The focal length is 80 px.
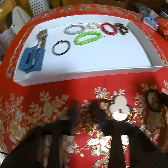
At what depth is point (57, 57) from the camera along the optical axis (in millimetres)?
160

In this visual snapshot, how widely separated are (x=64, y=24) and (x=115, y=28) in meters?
0.167

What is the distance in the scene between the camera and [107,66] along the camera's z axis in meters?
0.152

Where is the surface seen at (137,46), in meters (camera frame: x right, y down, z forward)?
(0.156, -0.112, 0.176)

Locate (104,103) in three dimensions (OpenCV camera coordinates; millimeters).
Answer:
(34, 34, 129)

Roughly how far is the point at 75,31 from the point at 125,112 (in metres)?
0.224

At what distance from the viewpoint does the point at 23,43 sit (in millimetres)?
195

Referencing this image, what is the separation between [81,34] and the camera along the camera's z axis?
0.177 metres

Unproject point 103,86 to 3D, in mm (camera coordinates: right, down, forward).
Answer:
(35, 5, 139)

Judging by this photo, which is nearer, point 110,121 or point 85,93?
point 110,121

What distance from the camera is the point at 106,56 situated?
159 millimetres

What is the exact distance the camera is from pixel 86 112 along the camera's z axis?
12.5cm

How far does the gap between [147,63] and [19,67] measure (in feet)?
1.009

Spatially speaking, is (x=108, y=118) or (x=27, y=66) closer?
(x=108, y=118)

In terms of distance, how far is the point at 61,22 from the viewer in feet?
0.640

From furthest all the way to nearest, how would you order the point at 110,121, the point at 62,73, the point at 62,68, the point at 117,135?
the point at 62,68
the point at 62,73
the point at 110,121
the point at 117,135

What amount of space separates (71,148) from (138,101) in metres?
0.154

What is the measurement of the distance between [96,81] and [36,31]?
0.247 m

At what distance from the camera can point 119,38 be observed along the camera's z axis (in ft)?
0.598

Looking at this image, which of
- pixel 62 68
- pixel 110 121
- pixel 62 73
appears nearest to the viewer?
pixel 110 121

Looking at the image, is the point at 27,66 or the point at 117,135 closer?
the point at 117,135

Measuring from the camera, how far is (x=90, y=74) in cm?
12.8

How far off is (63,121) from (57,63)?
11.7 centimetres
